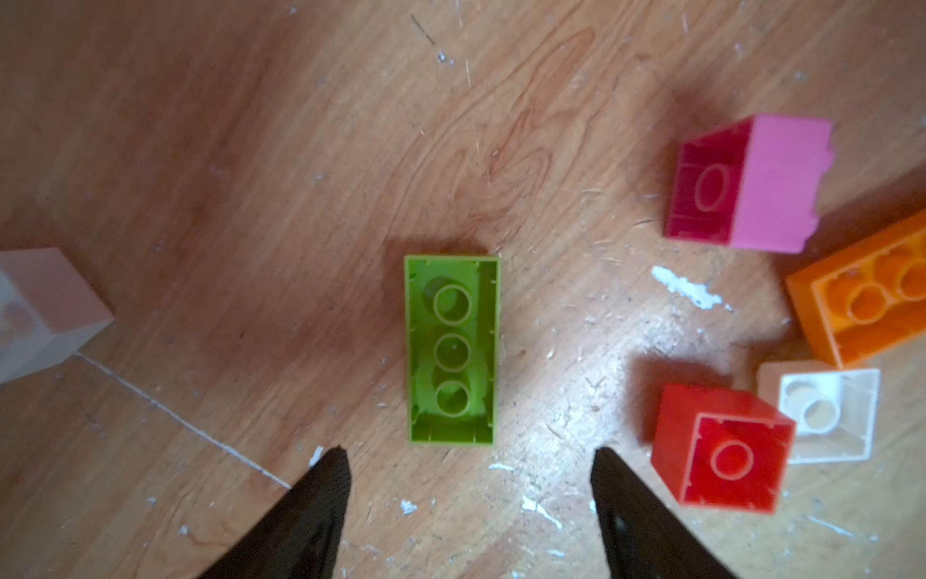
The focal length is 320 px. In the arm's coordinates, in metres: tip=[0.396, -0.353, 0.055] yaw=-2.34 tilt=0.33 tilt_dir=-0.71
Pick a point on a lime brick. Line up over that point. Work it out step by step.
Lime brick: at (452, 349)
Where the gripper would land: (469, 419)
Error right in the picture ≈ -0.007 m
Error up in the picture ≈ 0.026 m
Picture right, in the arm's axes = (cos(yaw), sin(yaw)) = (cos(-2.34), sin(-2.34)) = (-0.696, -0.718)
Picture up, in the arm's axes = (-sin(yaw), cos(yaw)) = (0.718, -0.696)
Move = error right * picture right + error up * picture up = -0.007 * (-0.696, -0.718) + 0.026 * (0.718, -0.696) = (0.024, -0.013) m
Goal = tip + move = (0.396, -0.353) + (0.024, -0.013) = (0.420, -0.366) m
Length of the move = sqrt(0.024^2 + (-0.013)^2) = 0.027 m
Lined up before moving (within 0.02 m)? 0.027 >= 0.02, so no
